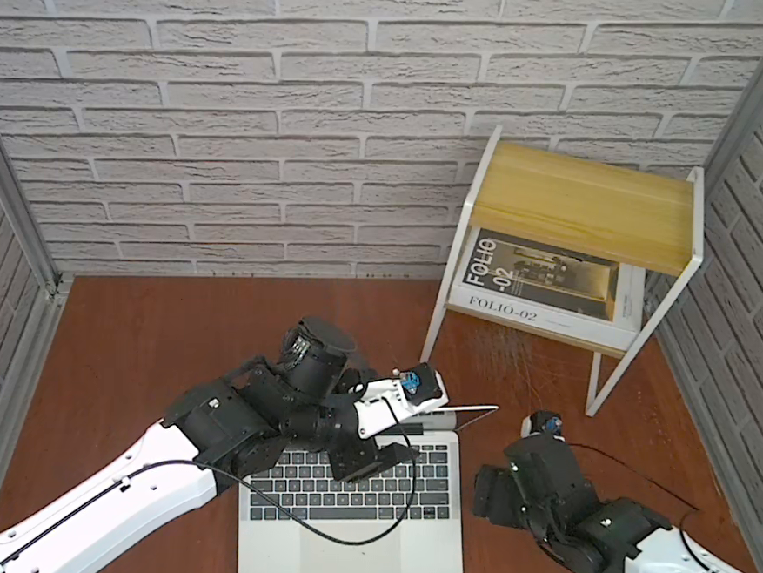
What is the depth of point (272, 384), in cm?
54.0
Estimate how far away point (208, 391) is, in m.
0.52
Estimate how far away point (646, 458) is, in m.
0.99
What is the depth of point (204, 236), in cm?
119.0
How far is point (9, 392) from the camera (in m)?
1.12
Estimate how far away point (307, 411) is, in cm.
57.9
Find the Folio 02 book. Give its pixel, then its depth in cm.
(508, 274), 96.2 cm
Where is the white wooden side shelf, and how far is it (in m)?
(625, 213), 0.867 m
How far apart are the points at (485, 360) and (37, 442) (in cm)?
76.3
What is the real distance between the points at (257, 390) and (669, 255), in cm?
58.4
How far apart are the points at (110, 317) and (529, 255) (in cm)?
74.1
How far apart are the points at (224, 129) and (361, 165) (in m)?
0.23
